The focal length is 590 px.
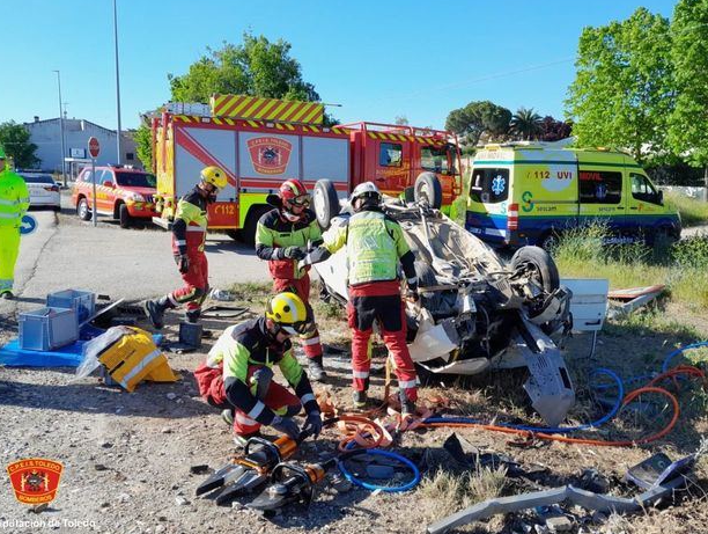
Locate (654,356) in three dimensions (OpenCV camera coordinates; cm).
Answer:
(298, 88, 586)

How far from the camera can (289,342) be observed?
3817 millimetres

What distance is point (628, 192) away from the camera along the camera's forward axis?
12.0 m

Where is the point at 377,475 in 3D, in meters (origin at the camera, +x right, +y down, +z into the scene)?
(0.14, 1.24, 3.51)

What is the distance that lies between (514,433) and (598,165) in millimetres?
8976

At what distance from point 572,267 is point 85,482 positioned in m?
7.72

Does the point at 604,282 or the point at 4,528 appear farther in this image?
the point at 604,282

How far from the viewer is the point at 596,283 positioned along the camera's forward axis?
5585 millimetres

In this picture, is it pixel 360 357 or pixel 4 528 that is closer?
pixel 4 528

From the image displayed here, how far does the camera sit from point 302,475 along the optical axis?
3112 mm

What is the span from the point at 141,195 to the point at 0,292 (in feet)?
25.8

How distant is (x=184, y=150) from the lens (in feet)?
37.8

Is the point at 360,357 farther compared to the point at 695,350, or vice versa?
the point at 695,350

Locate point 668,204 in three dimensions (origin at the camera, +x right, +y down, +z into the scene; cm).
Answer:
(673, -134, 1263)

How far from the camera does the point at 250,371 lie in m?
3.70

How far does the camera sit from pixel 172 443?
3.83 metres

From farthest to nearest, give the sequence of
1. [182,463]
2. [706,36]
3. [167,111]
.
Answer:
[706,36] → [167,111] → [182,463]

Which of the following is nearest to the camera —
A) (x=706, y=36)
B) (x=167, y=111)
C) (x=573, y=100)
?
(x=167, y=111)

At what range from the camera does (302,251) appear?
5060 millimetres

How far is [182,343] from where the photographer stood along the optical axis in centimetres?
580

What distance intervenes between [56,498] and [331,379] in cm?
254

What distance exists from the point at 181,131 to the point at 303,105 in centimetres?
309

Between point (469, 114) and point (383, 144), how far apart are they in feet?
191
